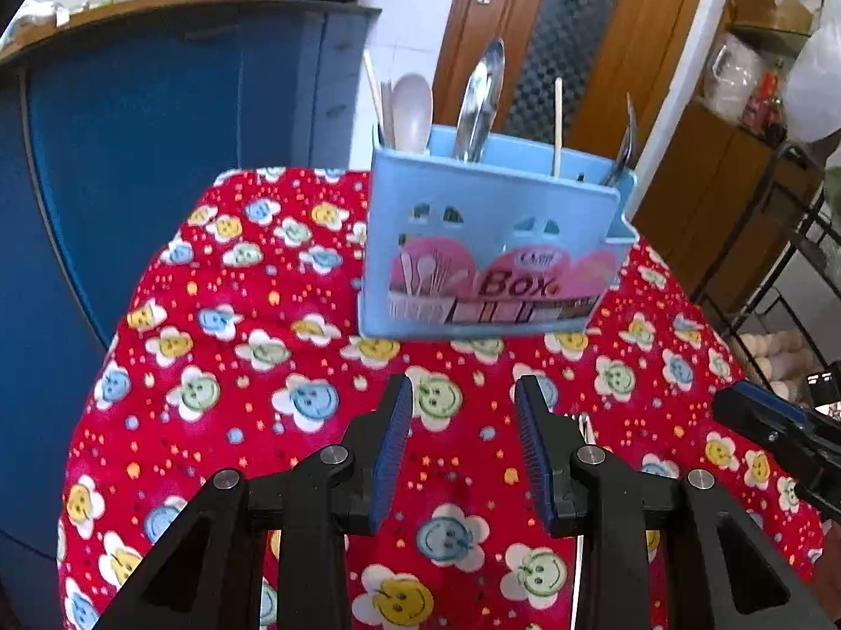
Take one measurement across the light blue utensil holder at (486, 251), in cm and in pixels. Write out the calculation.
Physical size ≈ 14.2 cm
Edge pixels: (496, 337), (498, 135)
Apparent size = √((498 - 496)² + (337 - 135)²) = 202 px
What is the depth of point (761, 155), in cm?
67.7
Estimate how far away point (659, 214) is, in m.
1.165
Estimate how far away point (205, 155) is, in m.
0.530
